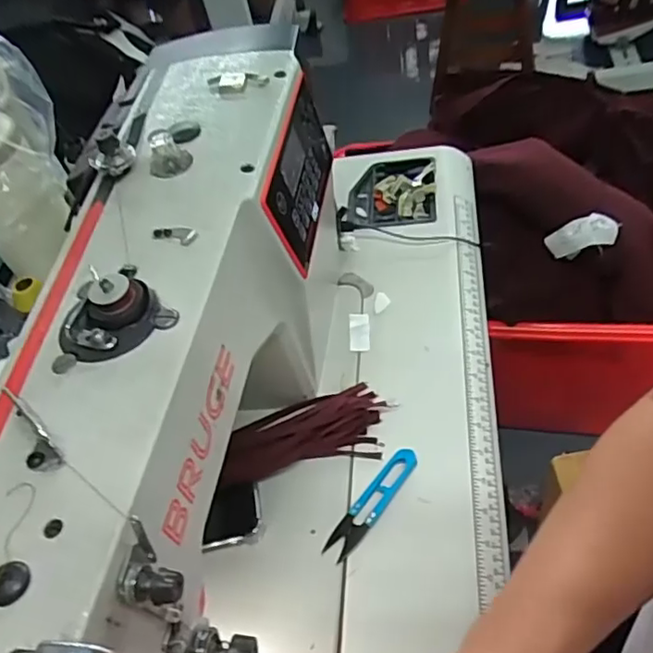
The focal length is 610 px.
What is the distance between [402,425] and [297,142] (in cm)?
23.1

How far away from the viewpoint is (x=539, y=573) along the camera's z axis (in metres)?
0.337

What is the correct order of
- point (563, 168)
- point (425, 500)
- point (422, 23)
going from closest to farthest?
point (425, 500)
point (563, 168)
point (422, 23)

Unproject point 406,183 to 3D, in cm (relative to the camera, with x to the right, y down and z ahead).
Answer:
(8.9, -15.6, 68.9)

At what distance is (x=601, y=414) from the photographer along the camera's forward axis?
118.6cm

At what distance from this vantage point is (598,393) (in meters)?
1.142

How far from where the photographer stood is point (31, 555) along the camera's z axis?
9.29 inches

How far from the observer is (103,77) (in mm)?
1475

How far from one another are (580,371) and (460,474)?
722 mm

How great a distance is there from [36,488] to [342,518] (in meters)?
0.252

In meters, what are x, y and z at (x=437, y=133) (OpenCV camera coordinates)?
(0.233, -0.401, 1.318)

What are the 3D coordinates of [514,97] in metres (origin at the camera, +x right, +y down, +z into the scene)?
(0.332, -0.399, 1.108)

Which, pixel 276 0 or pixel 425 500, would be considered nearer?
pixel 425 500

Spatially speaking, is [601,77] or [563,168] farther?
[601,77]

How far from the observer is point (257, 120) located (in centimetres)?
42.3

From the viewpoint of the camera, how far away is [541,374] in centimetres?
109.3

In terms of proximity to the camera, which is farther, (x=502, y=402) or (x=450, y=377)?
(x=502, y=402)

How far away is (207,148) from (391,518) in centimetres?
29.1

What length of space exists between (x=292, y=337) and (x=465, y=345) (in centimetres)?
17.6

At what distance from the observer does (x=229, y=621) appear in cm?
41.2

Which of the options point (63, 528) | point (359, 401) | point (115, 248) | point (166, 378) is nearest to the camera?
point (63, 528)

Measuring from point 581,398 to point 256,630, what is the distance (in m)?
0.918

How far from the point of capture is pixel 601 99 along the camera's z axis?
1.152m
